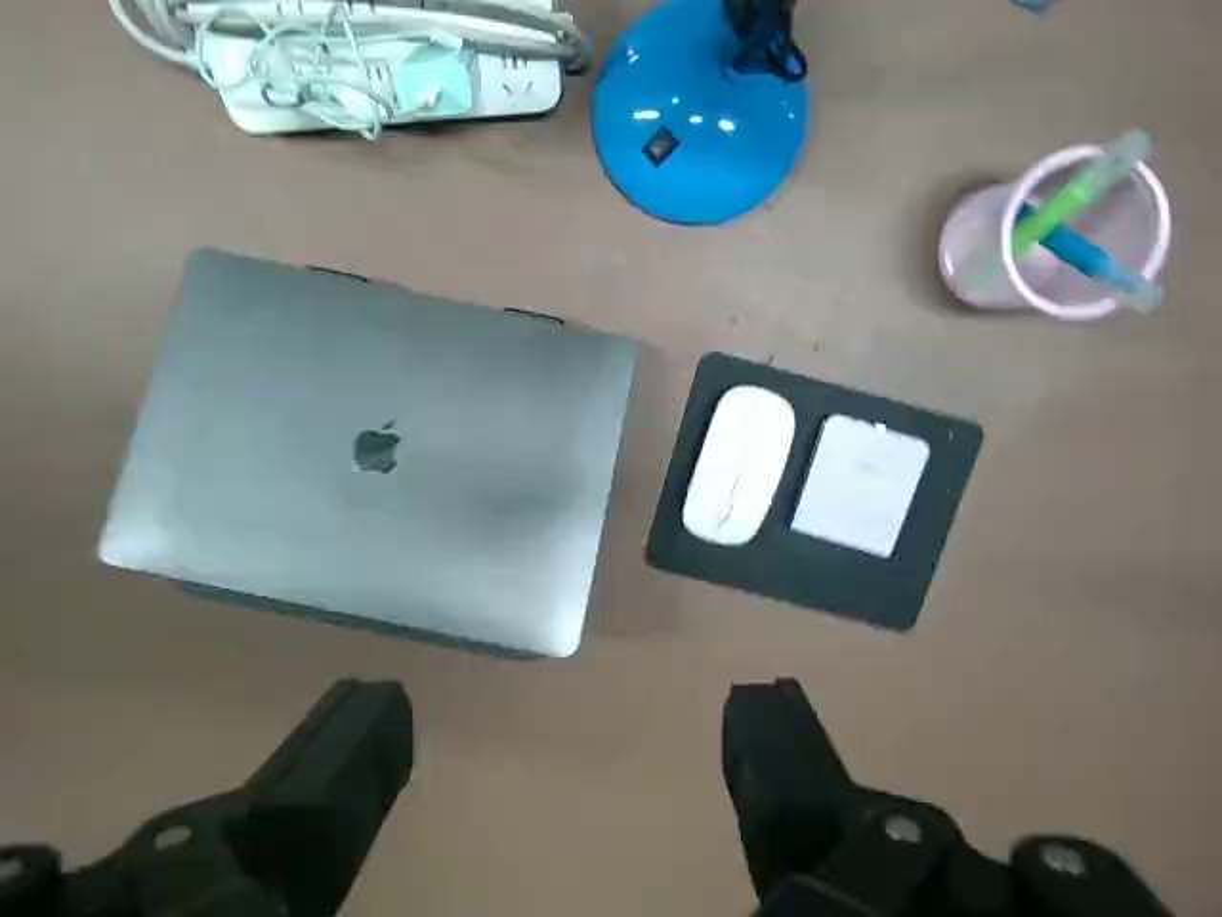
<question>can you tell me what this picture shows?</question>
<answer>a brown desk seen from above with a closed laptop, a mouse and a flat white item on a dark pad, a round blue base, a pink cup holding two pens and a white power strip, with black gripper fingers at the bottom.</answer>
<question>real length of the grey laptop near (373, 478) (cm)?</question>
<answer>I make the grey laptop near (373, 478) about 30.5 centimeters.</answer>
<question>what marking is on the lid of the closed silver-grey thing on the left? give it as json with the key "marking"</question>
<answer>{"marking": "apple logo"}</answer>
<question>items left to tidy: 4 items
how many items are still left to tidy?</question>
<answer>4 items</answer>
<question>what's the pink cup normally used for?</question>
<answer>holding pens</answer>
<question>Is the breadth of the grey laptop near (373, 478) smaller than 40 centimeters?</question>
<answer>Yep.</answer>
